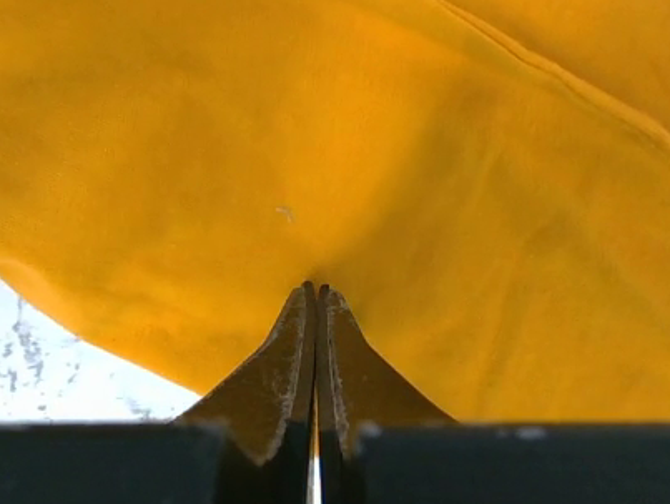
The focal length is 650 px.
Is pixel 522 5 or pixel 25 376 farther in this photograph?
pixel 25 376

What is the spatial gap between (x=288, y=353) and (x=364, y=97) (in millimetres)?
62

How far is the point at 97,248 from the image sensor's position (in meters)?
0.142

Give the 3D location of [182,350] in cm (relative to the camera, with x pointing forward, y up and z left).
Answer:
(15.5, -2.3, 3.6)

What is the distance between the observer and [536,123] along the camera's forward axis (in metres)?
0.141

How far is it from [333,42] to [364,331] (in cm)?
6.6

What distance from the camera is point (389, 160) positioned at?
143mm

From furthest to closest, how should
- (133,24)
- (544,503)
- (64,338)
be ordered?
(64,338) > (133,24) > (544,503)

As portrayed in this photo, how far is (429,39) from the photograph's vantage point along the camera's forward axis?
13.6 centimetres

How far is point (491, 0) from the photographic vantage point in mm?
138

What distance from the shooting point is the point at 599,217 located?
145mm

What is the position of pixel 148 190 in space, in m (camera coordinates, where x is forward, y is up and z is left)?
(0.142, 0.014, 0.041)

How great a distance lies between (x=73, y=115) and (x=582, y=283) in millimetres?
120

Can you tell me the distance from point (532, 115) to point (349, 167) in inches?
1.63

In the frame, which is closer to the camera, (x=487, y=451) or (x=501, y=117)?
(x=487, y=451)

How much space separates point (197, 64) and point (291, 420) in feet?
0.285

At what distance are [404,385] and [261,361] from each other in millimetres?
23

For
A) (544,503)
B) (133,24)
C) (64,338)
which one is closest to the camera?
(544,503)

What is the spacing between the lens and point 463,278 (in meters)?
0.151

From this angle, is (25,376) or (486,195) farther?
(25,376)

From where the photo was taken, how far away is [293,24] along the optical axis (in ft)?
0.445

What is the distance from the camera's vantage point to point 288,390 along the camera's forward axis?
91mm

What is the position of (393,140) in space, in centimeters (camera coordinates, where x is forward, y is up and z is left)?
(14.2, 2.5, -1.3)
